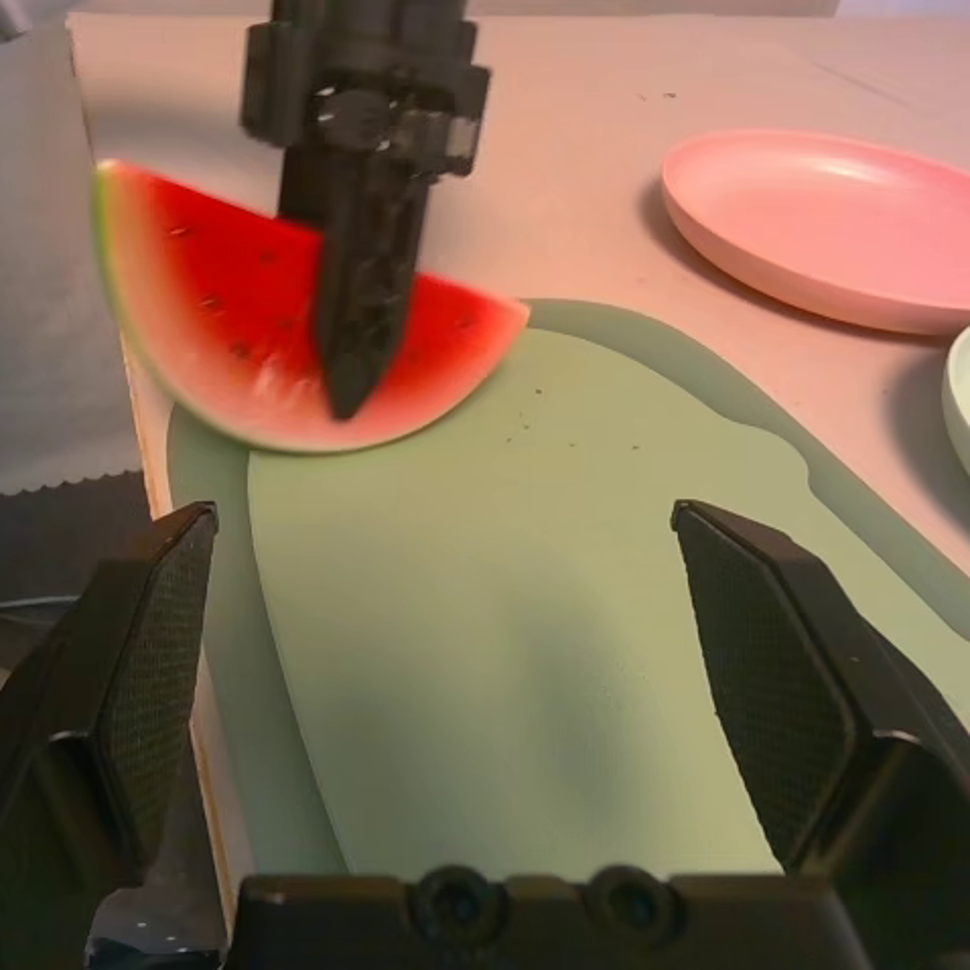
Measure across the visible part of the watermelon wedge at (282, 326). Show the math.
Real size: about 6.7 cm
Endpoints: (243, 439), (315, 234)
Size in the image = sqrt((315 - 243)^2 + (439 - 234)^2) = 217 px
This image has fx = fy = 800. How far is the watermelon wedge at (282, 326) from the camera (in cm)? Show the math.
Distance from the camera = focal length * real size / size in the image = 800 * 6.7 / 217 = 24.7 cm
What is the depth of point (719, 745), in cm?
19.9
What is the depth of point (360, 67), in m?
0.215
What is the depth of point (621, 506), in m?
0.258
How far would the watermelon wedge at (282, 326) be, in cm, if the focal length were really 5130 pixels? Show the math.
Distance from the camera = focal length * real size / size in the image = 5130 * 6.7 / 217 = 158.4 cm
